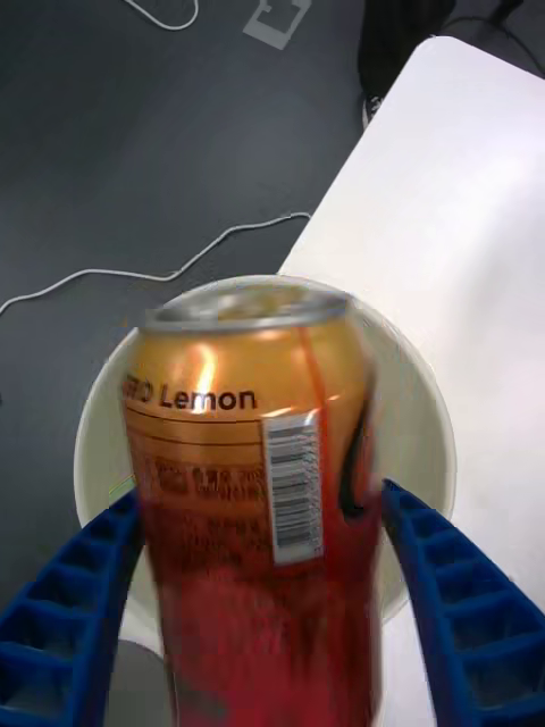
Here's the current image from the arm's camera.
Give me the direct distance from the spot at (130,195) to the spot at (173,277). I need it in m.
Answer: 0.30
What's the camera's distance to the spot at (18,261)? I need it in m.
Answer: 1.32
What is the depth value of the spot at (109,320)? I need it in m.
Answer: 1.28
